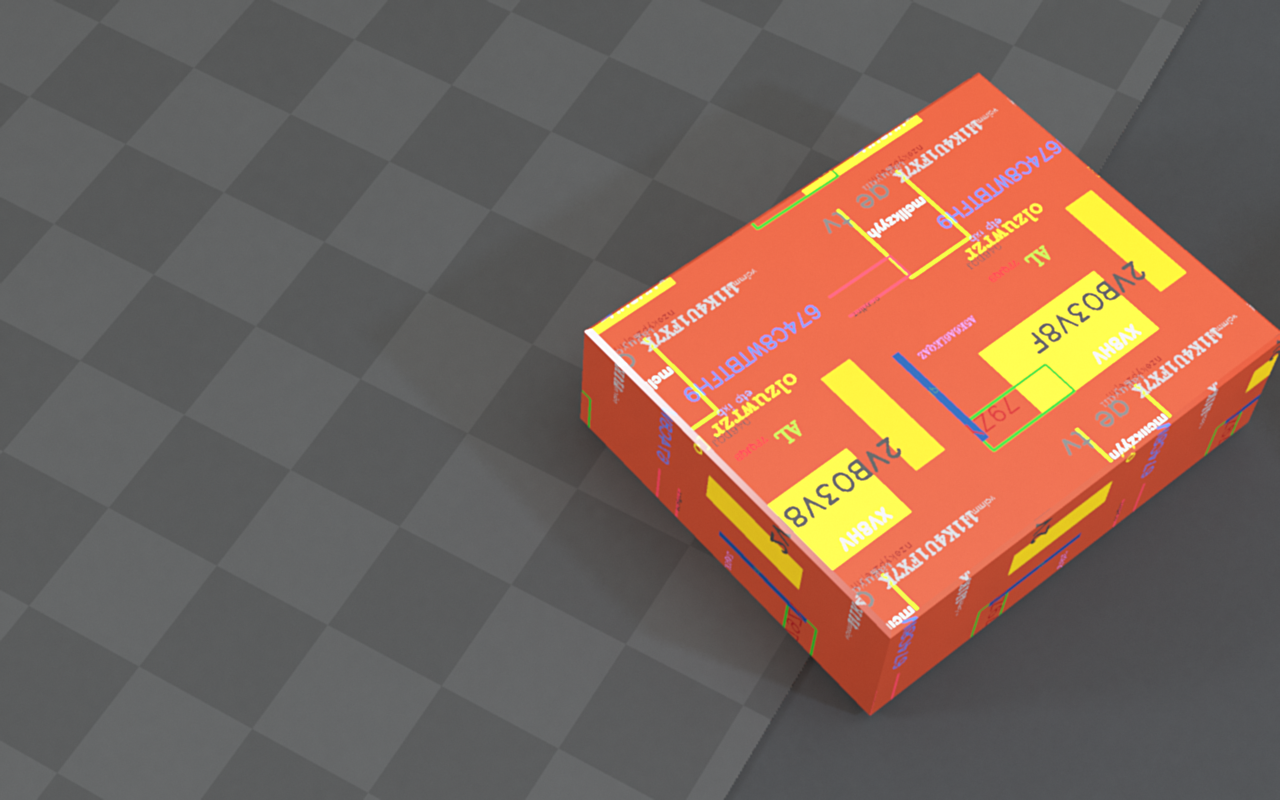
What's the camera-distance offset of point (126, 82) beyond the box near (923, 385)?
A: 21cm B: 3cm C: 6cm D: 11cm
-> C
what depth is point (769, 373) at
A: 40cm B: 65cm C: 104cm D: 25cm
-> A
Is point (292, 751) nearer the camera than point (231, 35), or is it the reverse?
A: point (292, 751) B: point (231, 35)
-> A
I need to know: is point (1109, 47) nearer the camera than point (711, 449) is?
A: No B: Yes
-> A
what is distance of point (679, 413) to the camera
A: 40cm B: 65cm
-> A
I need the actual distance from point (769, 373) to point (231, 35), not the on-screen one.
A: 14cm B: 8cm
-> A
